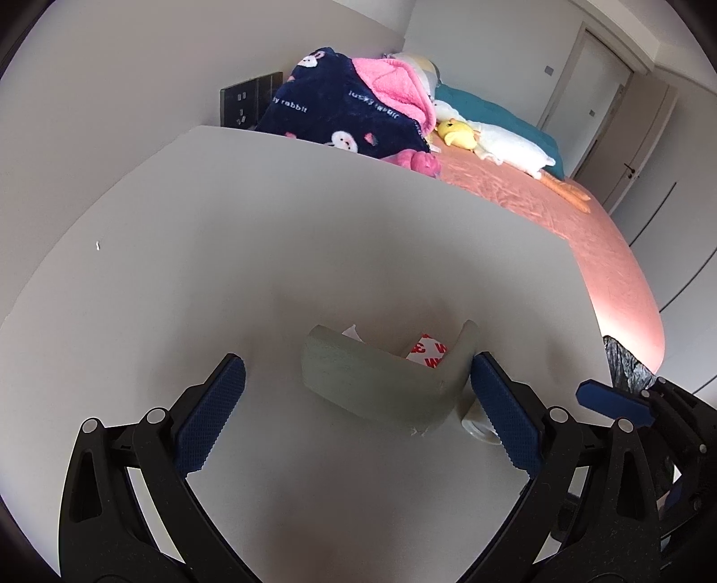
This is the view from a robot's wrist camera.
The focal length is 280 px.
Not the pixel distance, the real one: how far is pixel x=227, y=432 from the grey table at x=223, y=270? Report lengths in centimetres. Leave out the unit.
9.2
Is the grey table at x=223, y=270 out past 6 centimetres from the camera? Answer yes or no.
Yes.
distance camera the grey L-shaped corner guard at x=380, y=381
Report lengths in centimetres. Leave out the unit.
9.5
How far back from the lens is the pink sheet at x=560, y=215? Report lengths in centimetres. Leave out the unit.
104.8
So how far is the pink sheet at x=560, y=215 from the grey L-shaped corner guard at x=380, y=381? Report lengths in centimetres. Leave out the unit.
140.9
Quick one: pixel x=343, y=448 or pixel x=369, y=98, which is farther out from the camera?
pixel x=369, y=98
Please report the distance between the lens and pixel x=467, y=125. Report lengths in centimetres. Leave out the unit.
113.1
How far from the camera would you say pixel x=192, y=286 is? Report lengths in centimetres. Leave out the unit.
13.7
